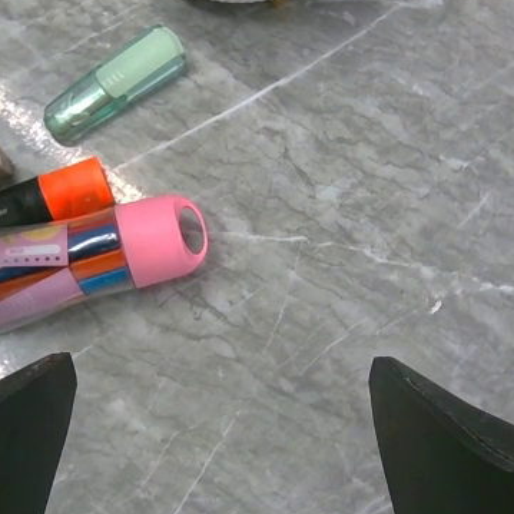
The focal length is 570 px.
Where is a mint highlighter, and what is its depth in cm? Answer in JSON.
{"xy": [115, 85], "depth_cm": 30.1}
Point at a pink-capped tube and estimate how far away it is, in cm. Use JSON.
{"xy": [63, 264], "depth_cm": 26.4}
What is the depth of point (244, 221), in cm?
31.3
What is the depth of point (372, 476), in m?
0.306
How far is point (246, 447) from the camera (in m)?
0.303
